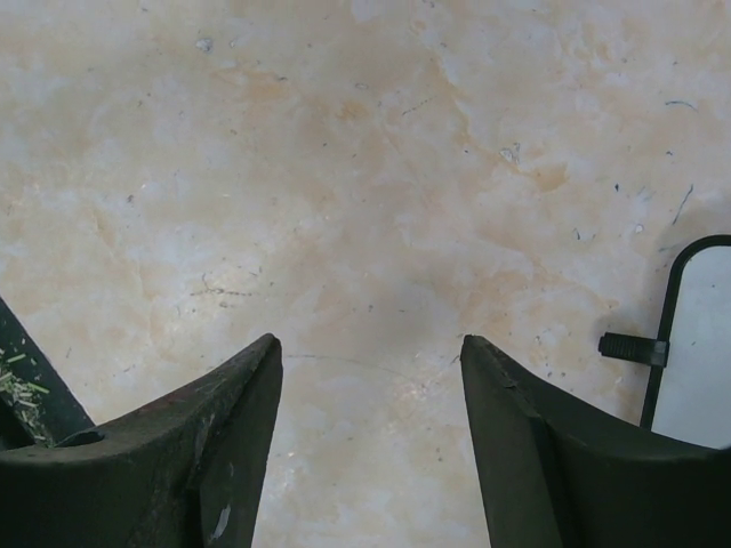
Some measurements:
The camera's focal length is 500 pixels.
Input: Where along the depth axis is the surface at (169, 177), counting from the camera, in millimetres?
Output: 265 mm
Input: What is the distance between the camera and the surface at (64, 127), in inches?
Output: 10 in
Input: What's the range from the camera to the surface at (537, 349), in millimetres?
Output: 266 mm
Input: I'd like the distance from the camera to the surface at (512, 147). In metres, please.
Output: 0.26 m
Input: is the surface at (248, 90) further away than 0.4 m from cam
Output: Nope
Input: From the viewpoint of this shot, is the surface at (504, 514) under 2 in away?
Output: Nope
